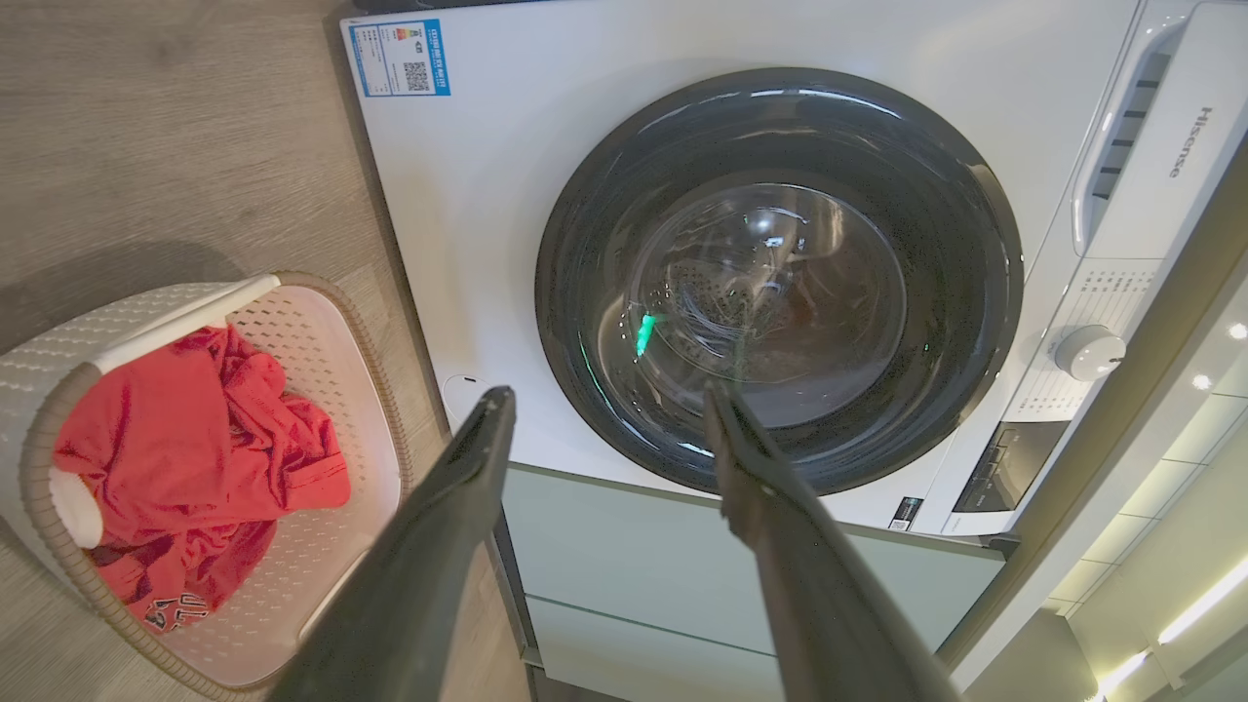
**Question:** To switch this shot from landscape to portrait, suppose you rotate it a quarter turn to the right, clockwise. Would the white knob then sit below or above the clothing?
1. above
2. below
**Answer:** 2

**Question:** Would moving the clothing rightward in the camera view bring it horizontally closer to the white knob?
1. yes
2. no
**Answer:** 1

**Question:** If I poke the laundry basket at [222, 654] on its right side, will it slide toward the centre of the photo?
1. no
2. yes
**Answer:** 1

